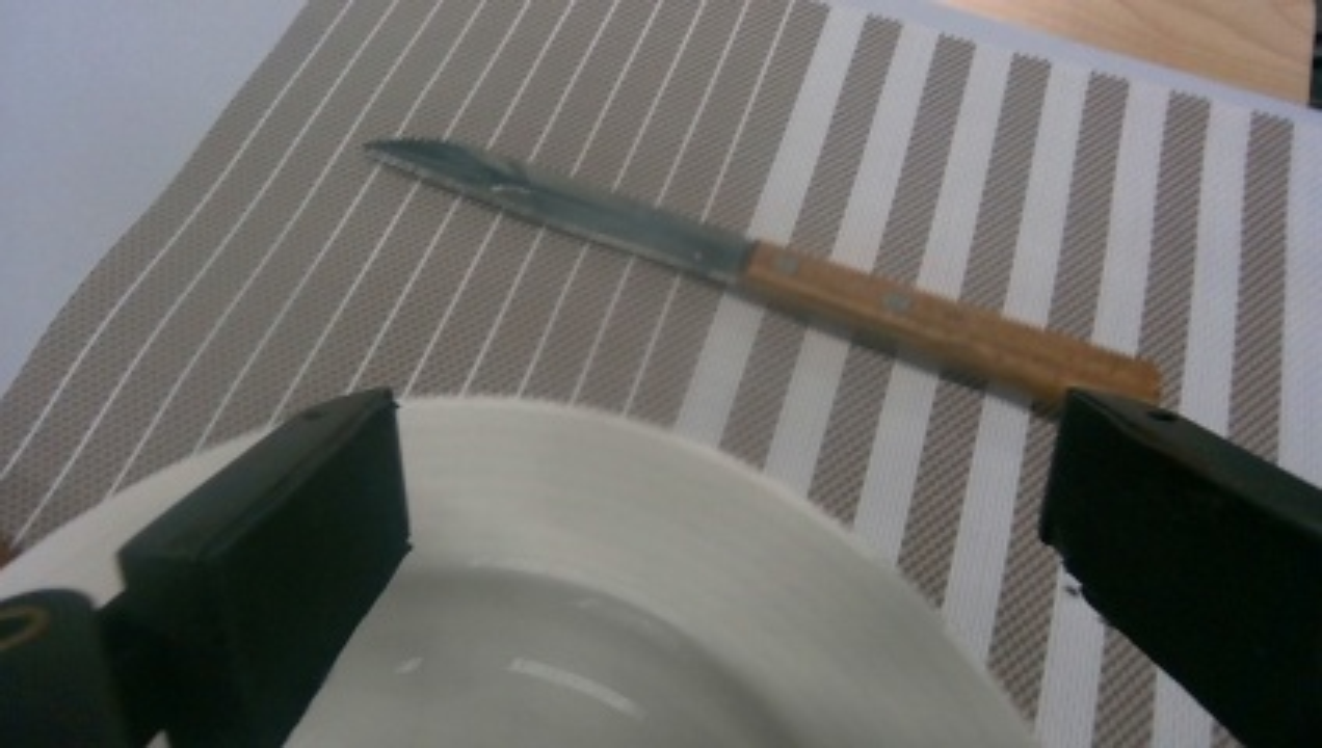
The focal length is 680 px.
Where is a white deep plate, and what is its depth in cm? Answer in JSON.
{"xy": [631, 599], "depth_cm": 11.7}
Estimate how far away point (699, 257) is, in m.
0.171
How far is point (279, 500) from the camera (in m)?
0.064
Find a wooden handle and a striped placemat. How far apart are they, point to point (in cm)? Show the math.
Wooden handle: at (1011, 353), depth ≈ 15.4 cm
Striped placemat: at (1095, 201), depth ≈ 18.4 cm
Gap across the image ≈ 5.8 cm
Depth gap = 18.4 − 15.4 = 3.0 cm
Straight-line distance = √(gap across the image² + depth gap²) = √(5.8² + 3.0²) = 6.5 cm
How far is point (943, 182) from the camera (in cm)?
18.5
